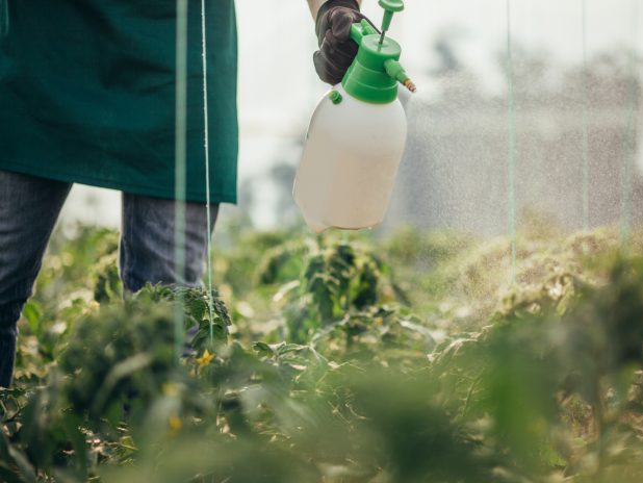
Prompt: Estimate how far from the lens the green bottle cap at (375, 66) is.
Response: Estimated at 1.60 meters.

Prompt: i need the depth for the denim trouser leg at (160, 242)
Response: About 1.86 meters.

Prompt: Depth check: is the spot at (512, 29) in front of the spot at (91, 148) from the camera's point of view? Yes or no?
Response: no

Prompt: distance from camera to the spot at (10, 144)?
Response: Approximately 1.75 meters.

